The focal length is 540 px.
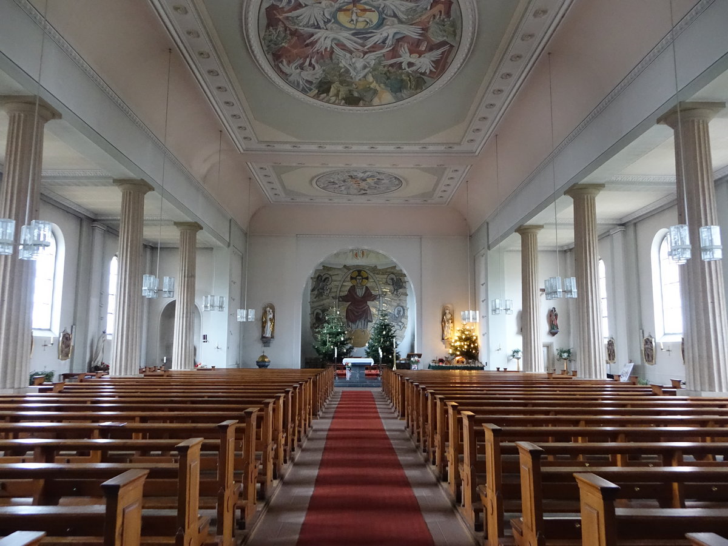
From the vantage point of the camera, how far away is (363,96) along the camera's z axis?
12.0 meters

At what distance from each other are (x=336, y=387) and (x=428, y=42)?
456 inches

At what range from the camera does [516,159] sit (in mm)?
14047

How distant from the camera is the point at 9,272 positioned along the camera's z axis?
23.0 feet

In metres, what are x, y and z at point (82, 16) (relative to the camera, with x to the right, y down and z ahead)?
(-3.97, -3.63, 7.64)

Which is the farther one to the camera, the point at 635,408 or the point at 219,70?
the point at 219,70

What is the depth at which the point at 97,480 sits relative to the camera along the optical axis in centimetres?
288

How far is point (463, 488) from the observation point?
13.7 feet

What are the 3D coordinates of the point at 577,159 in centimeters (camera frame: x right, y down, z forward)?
(430, -228, 1087)

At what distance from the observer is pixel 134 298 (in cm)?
1111

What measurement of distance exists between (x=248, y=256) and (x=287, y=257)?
4.95 feet

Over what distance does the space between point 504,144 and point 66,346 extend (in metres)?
13.3

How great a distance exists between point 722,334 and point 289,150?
10956 millimetres

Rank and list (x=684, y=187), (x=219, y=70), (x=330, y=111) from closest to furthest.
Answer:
(x=684, y=187) < (x=219, y=70) < (x=330, y=111)

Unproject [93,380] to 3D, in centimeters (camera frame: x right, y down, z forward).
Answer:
(-425, 169, 847)

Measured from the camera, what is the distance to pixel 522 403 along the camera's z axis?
5.61 m

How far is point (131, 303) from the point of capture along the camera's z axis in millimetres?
11047

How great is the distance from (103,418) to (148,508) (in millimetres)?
1538

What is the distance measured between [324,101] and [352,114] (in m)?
0.86

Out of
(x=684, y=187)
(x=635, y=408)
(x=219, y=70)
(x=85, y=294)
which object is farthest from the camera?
(x=85, y=294)

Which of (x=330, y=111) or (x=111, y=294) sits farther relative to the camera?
(x=111, y=294)

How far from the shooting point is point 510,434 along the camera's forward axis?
360cm

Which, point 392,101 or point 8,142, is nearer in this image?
point 8,142
